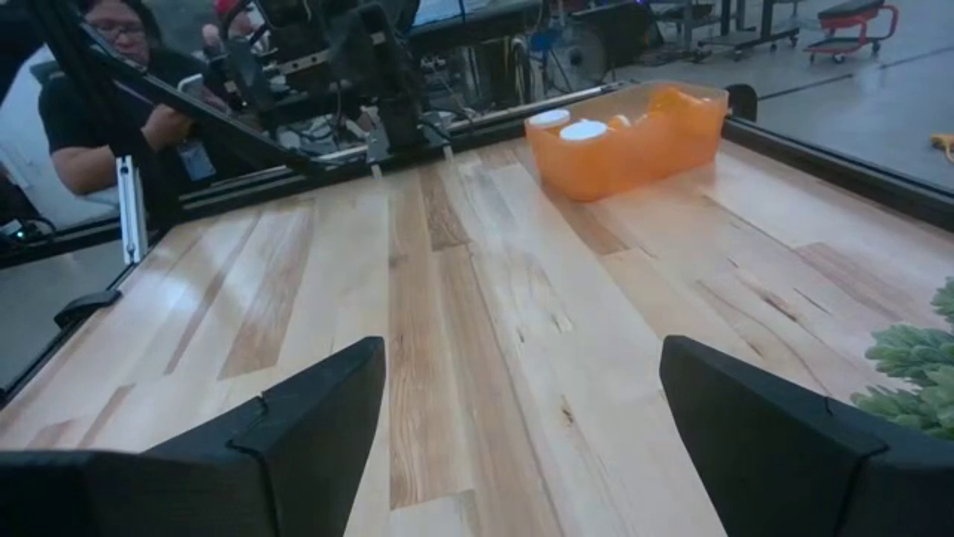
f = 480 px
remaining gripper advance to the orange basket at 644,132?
396 millimetres
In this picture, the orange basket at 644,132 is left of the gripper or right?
right
